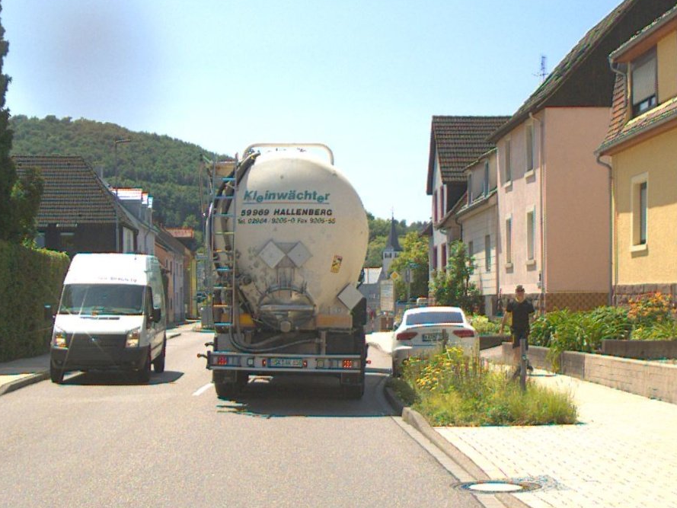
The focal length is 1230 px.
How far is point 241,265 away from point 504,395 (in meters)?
4.58

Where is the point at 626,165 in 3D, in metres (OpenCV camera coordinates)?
(7.04, -2.05, 30.35)

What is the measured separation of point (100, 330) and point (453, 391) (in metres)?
9.56

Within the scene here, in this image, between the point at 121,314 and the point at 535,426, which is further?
the point at 121,314

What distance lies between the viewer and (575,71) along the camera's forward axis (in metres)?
39.6

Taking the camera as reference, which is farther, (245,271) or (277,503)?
(245,271)

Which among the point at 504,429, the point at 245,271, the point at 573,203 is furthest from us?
the point at 573,203

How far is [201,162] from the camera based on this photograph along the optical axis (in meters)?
18.3

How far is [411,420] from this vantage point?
16296 mm

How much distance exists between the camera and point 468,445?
13.1 m

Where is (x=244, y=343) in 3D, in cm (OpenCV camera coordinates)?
(-139, 127, 1819)

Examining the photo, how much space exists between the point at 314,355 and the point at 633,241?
14.1m

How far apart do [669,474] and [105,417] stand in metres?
8.79

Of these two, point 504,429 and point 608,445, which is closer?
point 608,445

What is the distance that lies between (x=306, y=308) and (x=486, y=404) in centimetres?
325

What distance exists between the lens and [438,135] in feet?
211

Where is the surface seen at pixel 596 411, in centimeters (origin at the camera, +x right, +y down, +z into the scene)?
(349, 203, 1661)

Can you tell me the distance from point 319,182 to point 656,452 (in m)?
7.61

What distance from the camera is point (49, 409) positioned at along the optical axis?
1822cm

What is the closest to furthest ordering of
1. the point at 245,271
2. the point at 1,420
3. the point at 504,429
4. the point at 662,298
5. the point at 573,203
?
the point at 504,429 → the point at 1,420 → the point at 245,271 → the point at 662,298 → the point at 573,203

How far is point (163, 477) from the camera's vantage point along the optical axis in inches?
430

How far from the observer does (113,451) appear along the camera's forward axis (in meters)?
12.8

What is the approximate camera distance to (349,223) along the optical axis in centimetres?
1828
